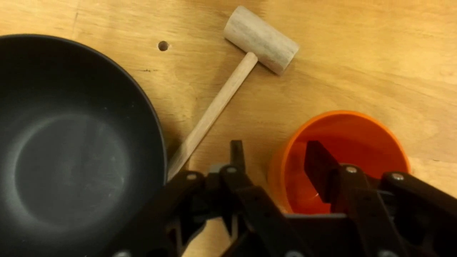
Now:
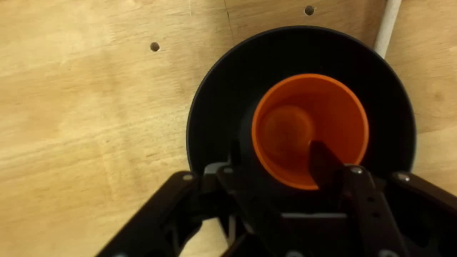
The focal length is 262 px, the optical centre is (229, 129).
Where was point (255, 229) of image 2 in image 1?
on the gripper
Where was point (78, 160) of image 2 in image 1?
out of view
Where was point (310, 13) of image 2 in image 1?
[162, 49]
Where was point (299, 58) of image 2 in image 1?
[101, 84]
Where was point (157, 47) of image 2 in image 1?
out of view
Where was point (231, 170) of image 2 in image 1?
on the gripper
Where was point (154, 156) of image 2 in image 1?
out of view
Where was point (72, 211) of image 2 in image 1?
out of view
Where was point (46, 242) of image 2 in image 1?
out of view
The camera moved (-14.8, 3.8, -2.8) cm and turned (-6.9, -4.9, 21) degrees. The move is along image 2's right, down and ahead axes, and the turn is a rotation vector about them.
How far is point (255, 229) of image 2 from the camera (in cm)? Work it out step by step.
In image 1: it moves with the camera, so can't triangulate
Estimated depth ≈ 8.0 cm
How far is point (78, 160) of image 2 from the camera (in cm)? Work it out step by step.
In image 1: out of view, so can't triangulate
Estimated depth ≈ 27.3 cm
